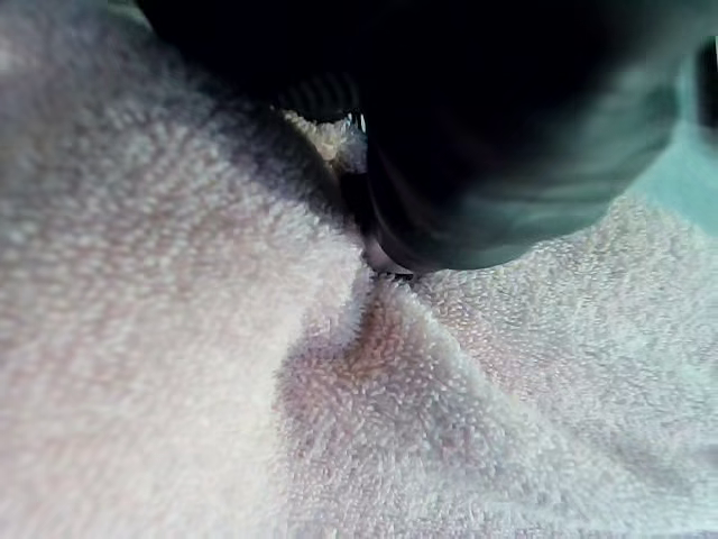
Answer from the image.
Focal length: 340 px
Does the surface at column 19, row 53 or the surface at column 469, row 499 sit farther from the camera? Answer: The surface at column 469, row 499
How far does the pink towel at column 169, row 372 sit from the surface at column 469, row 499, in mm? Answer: 80 mm
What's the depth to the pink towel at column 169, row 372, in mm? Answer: 78 mm
